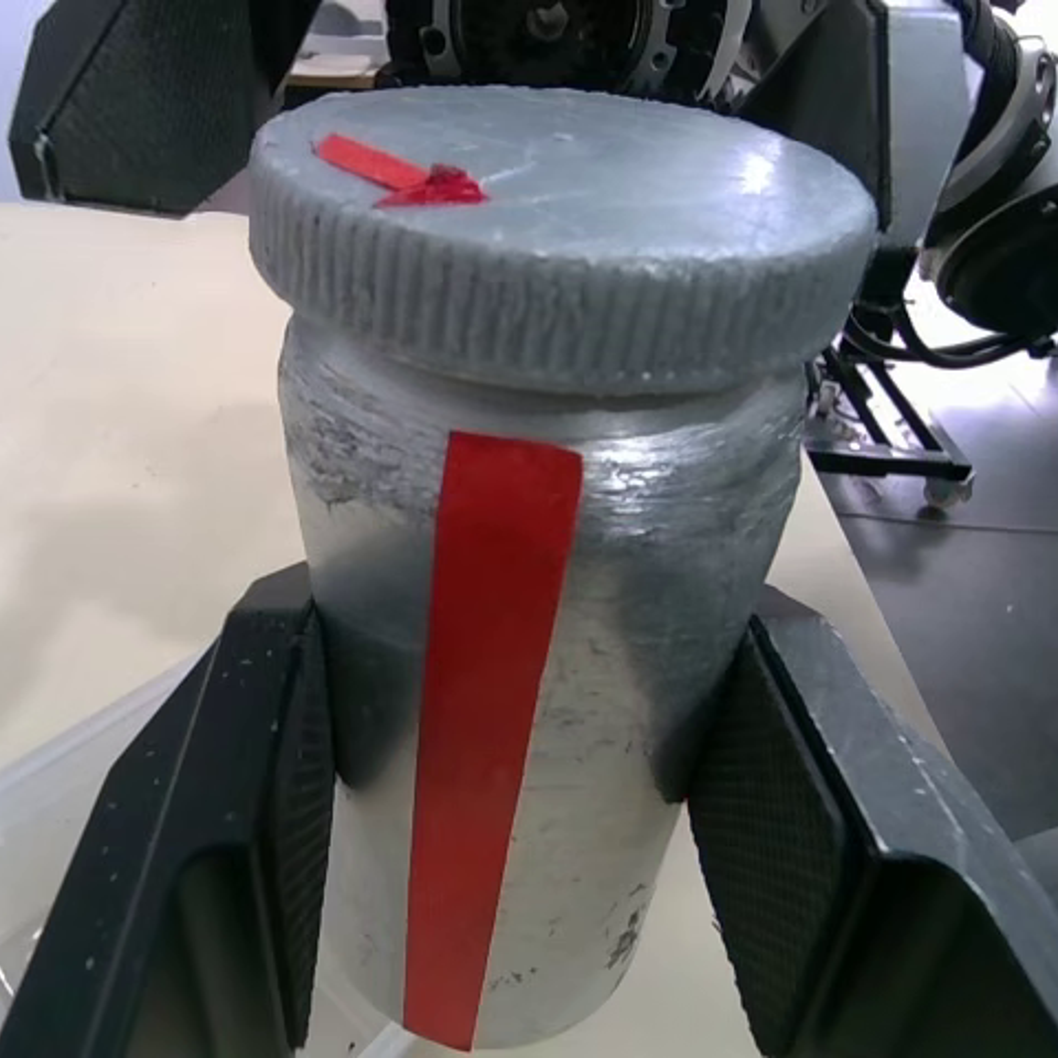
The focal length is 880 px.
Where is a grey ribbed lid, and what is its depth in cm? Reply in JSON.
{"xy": [655, 247], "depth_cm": 5.5}
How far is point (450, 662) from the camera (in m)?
0.068
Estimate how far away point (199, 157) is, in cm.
8.6
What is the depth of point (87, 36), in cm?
7.5
